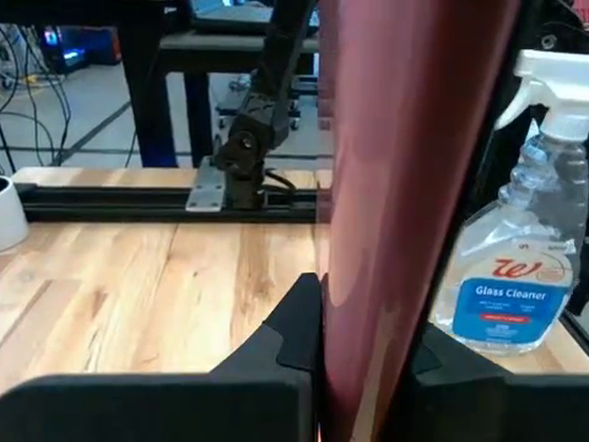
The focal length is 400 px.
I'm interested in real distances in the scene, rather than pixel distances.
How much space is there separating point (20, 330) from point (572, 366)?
0.552 m

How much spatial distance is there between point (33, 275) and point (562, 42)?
0.610m

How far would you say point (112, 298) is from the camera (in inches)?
17.37

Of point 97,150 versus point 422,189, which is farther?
point 97,150

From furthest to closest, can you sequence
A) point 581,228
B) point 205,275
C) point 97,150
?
1. point 97,150
2. point 205,275
3. point 581,228

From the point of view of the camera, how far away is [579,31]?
14.23 inches

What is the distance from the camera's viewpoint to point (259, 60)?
0.494 metres

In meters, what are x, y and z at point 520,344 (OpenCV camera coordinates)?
(0.218, 0.119, 0.375)

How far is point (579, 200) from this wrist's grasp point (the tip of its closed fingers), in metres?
0.302

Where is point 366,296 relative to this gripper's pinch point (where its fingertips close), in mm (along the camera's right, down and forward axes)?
(-2, -10, -55)

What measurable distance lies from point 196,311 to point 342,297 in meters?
0.395

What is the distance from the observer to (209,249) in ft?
1.711

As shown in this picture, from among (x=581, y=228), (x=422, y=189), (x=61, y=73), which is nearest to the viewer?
(x=422, y=189)

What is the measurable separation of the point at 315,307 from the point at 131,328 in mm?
378

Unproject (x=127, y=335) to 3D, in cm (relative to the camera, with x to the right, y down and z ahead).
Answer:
(-16.8, 11.5, 39.9)

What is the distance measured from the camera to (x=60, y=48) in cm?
374.5

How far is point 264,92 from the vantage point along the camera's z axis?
1.679ft

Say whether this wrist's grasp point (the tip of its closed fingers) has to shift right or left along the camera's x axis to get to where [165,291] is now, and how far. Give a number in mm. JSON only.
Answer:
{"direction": "left", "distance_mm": 159}

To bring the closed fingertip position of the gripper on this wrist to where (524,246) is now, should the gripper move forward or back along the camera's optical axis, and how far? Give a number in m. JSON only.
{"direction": "forward", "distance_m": 0.223}

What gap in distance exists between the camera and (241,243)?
1.765 ft

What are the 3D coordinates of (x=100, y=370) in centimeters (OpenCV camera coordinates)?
(-17.8, 13.7, 36.3)

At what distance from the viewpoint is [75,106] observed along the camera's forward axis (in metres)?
3.159

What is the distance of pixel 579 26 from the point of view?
365mm

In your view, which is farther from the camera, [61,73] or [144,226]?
[61,73]

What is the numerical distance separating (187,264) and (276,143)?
0.200m

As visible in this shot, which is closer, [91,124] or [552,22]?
[552,22]

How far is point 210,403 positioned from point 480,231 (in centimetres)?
36.6
